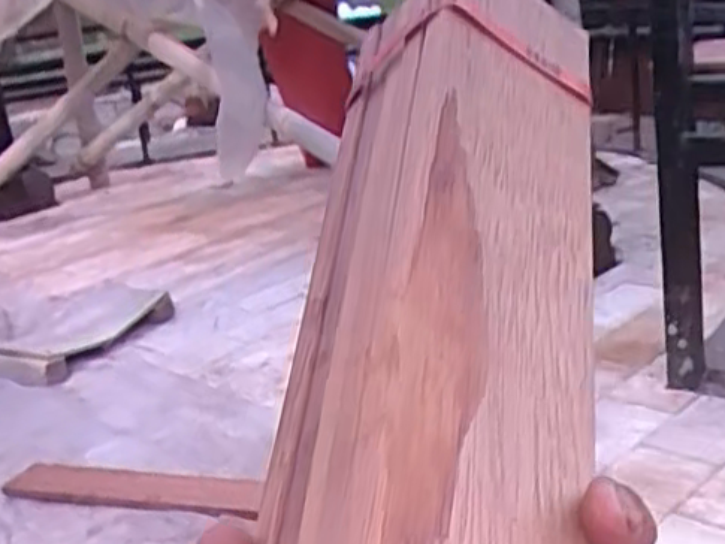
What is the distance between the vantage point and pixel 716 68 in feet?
3.52

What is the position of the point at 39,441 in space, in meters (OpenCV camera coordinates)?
(-0.426, 0.224, 1.301)

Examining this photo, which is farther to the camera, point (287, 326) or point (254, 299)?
point (254, 299)

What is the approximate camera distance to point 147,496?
1.14 meters

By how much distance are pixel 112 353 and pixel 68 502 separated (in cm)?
47.7

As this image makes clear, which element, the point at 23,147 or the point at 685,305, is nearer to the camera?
the point at 685,305

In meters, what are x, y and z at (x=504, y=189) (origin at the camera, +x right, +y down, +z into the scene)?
(0.042, -0.024, 0.283)

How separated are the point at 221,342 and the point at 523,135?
135.7 cm

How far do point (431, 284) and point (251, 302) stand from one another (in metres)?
1.56

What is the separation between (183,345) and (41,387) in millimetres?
238

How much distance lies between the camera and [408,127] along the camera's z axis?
293 mm

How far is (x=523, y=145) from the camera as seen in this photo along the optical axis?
0.986 feet

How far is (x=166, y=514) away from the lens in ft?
3.56

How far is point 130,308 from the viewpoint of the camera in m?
1.73

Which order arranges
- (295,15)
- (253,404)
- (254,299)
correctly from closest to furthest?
(253,404), (254,299), (295,15)

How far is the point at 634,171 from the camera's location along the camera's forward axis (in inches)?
93.79

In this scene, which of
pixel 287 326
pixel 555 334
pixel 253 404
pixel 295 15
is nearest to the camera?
pixel 555 334

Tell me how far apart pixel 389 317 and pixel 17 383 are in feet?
4.62

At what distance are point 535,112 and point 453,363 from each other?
116 mm

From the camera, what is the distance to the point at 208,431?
1281 mm

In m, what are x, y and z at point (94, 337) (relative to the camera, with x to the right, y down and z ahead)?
(-0.455, 0.111, 1.671)

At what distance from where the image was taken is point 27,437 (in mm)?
1318

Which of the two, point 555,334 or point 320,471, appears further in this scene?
point 555,334
